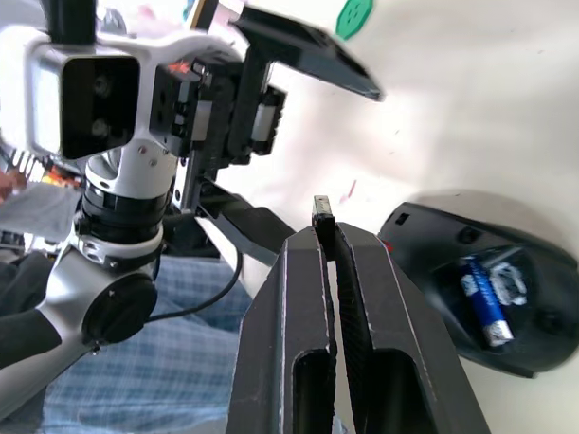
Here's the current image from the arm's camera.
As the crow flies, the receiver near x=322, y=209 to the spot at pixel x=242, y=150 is 3.9 inches.
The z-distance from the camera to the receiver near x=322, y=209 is 4.0 inches.
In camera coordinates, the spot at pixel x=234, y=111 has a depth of 6.8 inches.
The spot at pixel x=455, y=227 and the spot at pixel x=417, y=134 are 3.5 inches apart.
